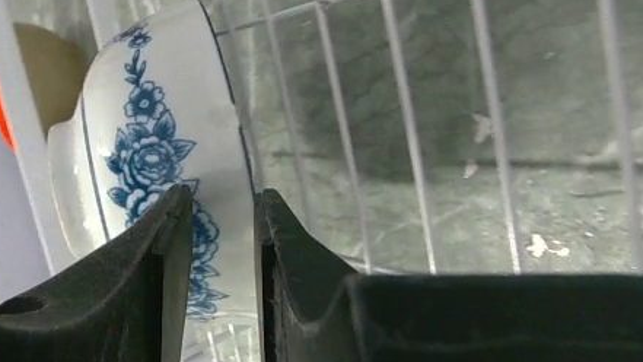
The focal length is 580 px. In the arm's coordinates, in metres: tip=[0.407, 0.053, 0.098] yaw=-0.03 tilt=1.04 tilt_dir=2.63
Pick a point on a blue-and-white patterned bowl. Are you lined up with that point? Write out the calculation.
Blue-and-white patterned bowl: pixel (155, 126)
Spot straight below the gripper: (455, 113)
Gap right in the picture ≈ -0.029 m
Gap up in the picture ≈ 0.009 m, after correcting for the viewing angle (in raw pixels, the point is below the landing spot)
Picture right, in the arm's axes = (cos(yaw), sin(yaw)) = (cos(-0.03), sin(-0.03)) = (1.000, -0.030)
Picture up, in the arm's axes = (-sin(yaw), cos(yaw)) = (0.030, 1.000)
Move = gap right * picture right + gap up * picture up = -0.029 * (1.000, -0.030) + 0.009 * (0.030, 1.000) = (-0.029, 0.010) m
Target = tip + move = (0.407, 0.053) + (-0.029, 0.010) = (0.378, 0.063) m
Length of the move = sqrt((-0.029)^2 + 0.010^2) = 0.031 m
Lined up (within 0.02 m)? 0.031 >= 0.02, so no
